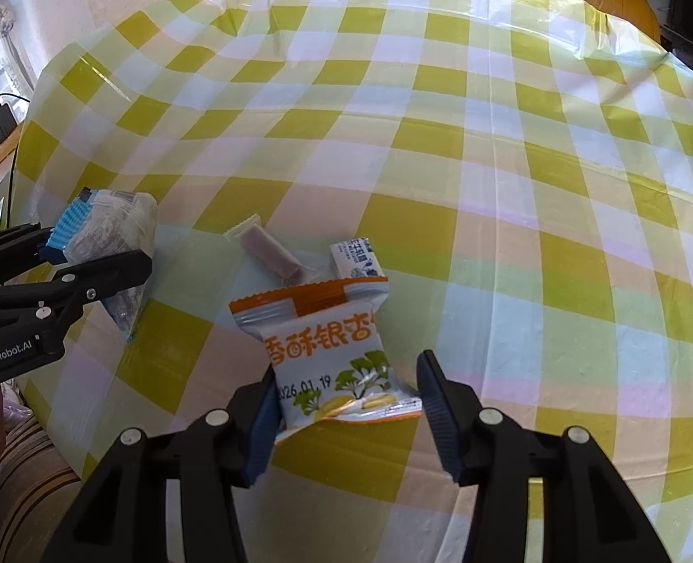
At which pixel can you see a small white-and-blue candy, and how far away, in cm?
(356,256), 15.0 cm

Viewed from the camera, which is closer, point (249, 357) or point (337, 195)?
point (249, 357)

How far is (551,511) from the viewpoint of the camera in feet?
0.149

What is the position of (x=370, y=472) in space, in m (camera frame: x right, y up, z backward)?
(0.010, -0.080, -0.111)

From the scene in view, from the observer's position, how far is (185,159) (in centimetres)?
24.7

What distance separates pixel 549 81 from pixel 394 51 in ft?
0.621

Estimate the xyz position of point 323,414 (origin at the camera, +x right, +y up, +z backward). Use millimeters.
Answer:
(-8, -43, -93)

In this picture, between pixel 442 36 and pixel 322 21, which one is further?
pixel 322 21

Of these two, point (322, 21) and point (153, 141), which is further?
point (322, 21)

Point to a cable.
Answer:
[11,94]

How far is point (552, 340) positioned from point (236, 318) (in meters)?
0.150

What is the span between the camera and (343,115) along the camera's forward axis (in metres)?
0.253

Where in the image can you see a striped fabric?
(26, 478)

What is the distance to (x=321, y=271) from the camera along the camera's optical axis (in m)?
0.165

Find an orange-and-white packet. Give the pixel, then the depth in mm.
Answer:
(326, 348), 99 mm

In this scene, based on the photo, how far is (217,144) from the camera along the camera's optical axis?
0.252m

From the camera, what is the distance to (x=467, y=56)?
0.891 feet

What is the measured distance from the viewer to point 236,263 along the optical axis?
0.174 m

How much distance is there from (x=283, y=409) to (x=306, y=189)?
15.0 cm

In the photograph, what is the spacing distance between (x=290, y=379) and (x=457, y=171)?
181 mm

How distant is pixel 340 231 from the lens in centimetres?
17.9
